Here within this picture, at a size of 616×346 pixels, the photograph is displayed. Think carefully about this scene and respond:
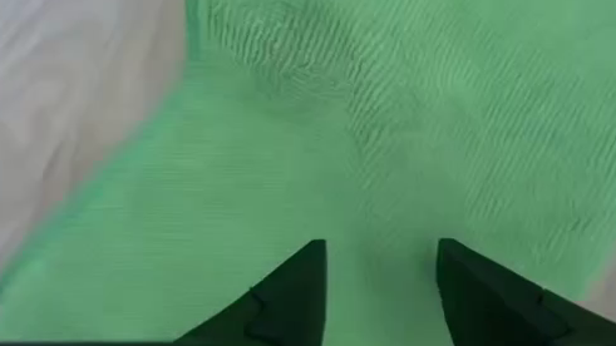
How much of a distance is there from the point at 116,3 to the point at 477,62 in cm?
12.7

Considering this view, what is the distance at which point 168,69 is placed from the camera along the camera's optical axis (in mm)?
146

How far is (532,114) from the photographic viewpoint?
12.9 centimetres

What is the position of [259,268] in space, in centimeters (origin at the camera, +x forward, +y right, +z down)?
(13.6, -1.6, 3.2)

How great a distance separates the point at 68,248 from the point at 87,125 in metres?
0.043

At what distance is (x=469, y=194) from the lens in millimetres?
129

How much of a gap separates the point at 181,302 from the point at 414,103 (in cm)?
10.3

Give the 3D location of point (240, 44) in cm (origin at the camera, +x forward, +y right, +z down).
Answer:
(14.4, -2.3, -4.4)

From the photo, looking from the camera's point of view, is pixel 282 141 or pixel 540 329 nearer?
pixel 540 329

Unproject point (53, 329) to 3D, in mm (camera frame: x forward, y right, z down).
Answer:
(143, -86, 53)

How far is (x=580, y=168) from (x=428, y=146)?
51 mm

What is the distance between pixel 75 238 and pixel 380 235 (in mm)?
104

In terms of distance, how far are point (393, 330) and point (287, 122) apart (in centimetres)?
7.7

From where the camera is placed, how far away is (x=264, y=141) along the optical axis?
0.140 metres

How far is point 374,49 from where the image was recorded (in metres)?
0.137

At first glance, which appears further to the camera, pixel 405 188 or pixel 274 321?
pixel 405 188

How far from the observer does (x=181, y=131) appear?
0.143m

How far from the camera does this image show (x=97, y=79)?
149mm

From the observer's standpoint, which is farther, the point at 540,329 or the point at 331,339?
the point at 331,339

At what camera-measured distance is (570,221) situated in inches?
4.89

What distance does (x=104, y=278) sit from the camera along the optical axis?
5.60 inches
